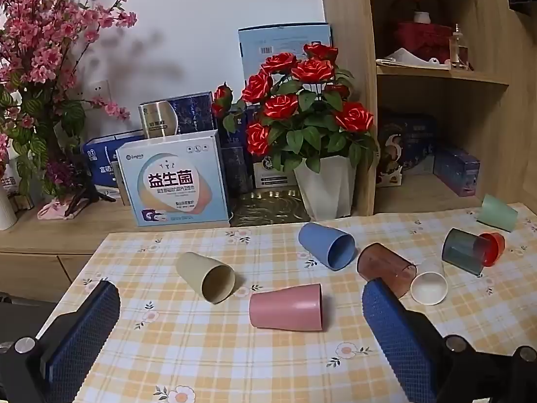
Q1. Pick the larger one by real-world size: the blue-white box at (x=174, y=179) or the pink cup at (x=294, y=308). Format: JSON
A1. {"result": "blue-white box"}

Q2. To drag the pink cup at (x=294, y=308) across to the blue cup at (x=332, y=246), does it go up or down in the image? Format: JSON
A2. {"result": "up"}

Q3. Which way along the image's horizontal axis does the blue-white box at (x=174, y=179) need to go to meet the pink cup at (x=294, y=308)? Reply with left or right. Format: JSON
A3. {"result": "right"}

Q4. Hey, can you tell me if the beige cup at (x=198, y=272) is wider than 10 cm? Format: JSON
A4. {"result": false}

Q5. in terms of distance from the camera, is the blue-white box at (x=174, y=179) farther or closer than the pink cup at (x=294, y=308)? Format: JSON
A5. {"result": "farther"}

Q6. The blue cup at (x=332, y=246) is the destination. Which way should the beige cup at (x=198, y=272) be pushed: left or right? Format: JSON
A6. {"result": "right"}

